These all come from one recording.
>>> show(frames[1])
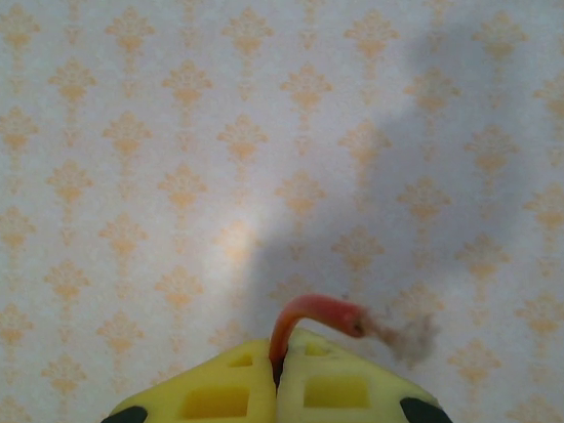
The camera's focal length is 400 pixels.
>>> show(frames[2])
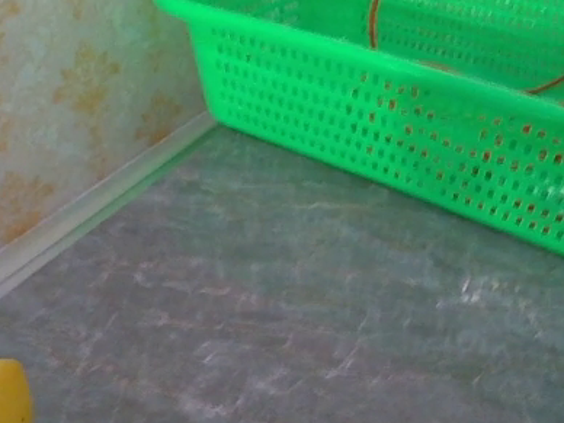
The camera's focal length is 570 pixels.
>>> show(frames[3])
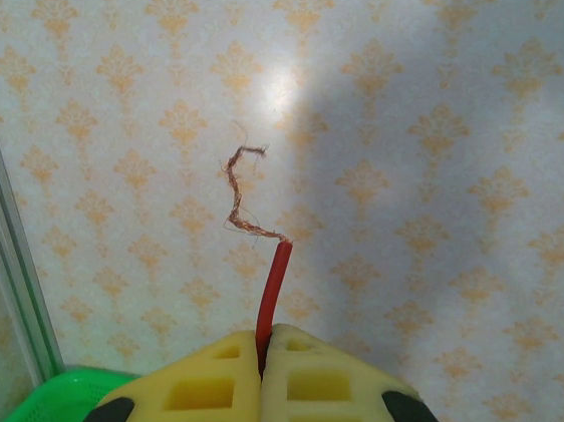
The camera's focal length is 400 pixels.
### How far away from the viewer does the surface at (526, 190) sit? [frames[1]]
456 mm

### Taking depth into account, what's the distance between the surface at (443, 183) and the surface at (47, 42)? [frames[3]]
482 mm

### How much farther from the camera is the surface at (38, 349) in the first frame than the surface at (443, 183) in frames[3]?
71 mm

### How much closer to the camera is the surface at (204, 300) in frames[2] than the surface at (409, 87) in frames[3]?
126 mm

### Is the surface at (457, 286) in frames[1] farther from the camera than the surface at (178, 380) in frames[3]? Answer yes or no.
yes

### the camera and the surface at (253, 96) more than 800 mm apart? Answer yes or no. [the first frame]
no

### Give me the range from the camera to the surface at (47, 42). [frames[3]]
446 mm

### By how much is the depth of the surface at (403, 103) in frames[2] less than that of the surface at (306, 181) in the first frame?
177 mm

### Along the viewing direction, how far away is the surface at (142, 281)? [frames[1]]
494 mm

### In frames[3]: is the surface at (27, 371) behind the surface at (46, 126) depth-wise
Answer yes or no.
yes

